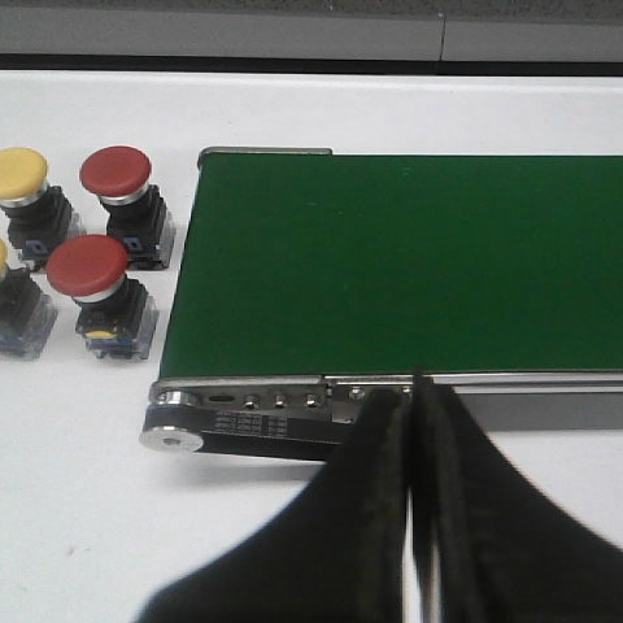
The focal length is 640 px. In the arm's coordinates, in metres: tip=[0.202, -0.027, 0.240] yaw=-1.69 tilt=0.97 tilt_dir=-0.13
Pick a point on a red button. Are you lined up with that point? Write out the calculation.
Red button: at (118, 169)
Going straight down, the gripper lands: below the picture
Offset right in the picture: about -0.159 m
Offset up in the picture: about 0.226 m
Picture right, in the arm's axes = (cos(yaw), sin(yaw)) = (cos(-1.69), sin(-1.69)) = (-0.119, -0.993)
Picture up, in the arm's axes = (-sin(yaw), cos(yaw)) = (0.993, -0.119)
Move = offset right * picture right + offset up * picture up = -0.159 * (-0.119, -0.993) + 0.226 * (0.993, -0.119) = (0.243, 0.131) m
Goal = tip + move = (0.202, -0.027) + (0.243, 0.131) = (0.445, 0.104) m
Distance to move = sqrt(0.243^2 + 0.131^2) = 0.276 m
Lined up (within 0.02 m)? 0.276 >= 0.02, so no
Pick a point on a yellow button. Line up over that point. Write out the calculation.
Yellow button: at (18, 168)
Going straight down, the gripper lands: below the picture
Offset right in the picture: about -0.215 m
Offset up in the picture: about 0.224 m
Picture right, in the arm's axes = (cos(yaw), sin(yaw)) = (cos(-1.69), sin(-1.69)) = (-0.119, -0.993)
Picture up, in the arm's axes = (-sin(yaw), cos(yaw)) = (0.993, -0.119)
Move = offset right * picture right + offset up * picture up = -0.215 * (-0.119, -0.993) + 0.224 * (0.993, -0.119) = (0.248, 0.187) m
Goal = tip + move = (0.202, -0.027) + (0.248, 0.187) = (0.450, 0.160) m
Distance to move = sqrt(0.248^2 + 0.187^2) = 0.311 m
Already lined up (within 0.02 m)? 0.311 >= 0.02, so no
